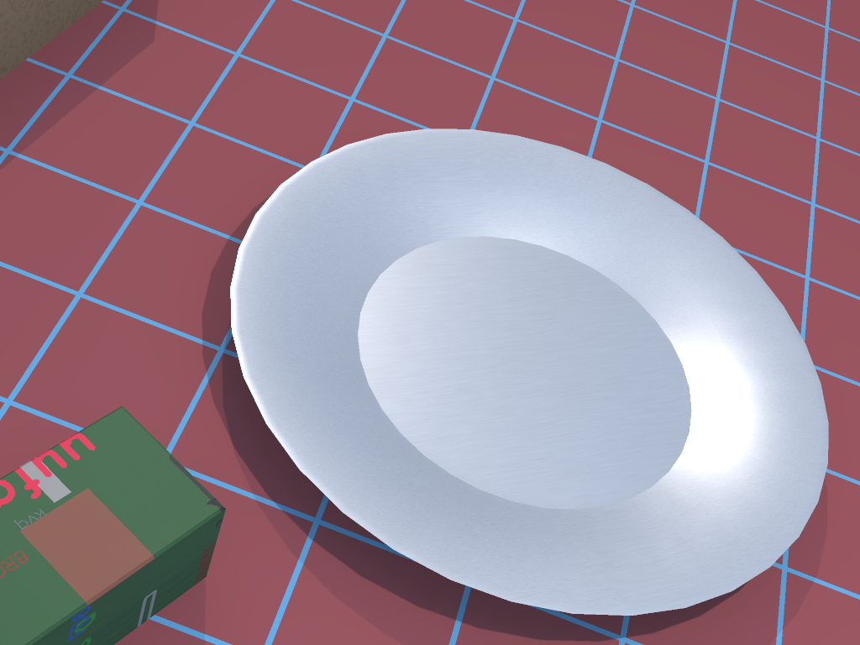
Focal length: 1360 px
Tell me if the point at (x=569, y=595) is beyond 900 millimetres from the camera.
no
Quick one: depth of the plate at (x=529, y=372), in mm? Roughly is fine. Spell it out.
four hundred eighty-eight millimetres
From where the camera stands, is the point at (x=55, y=122) or the point at (x=470, y=55) closer?
the point at (x=55, y=122)
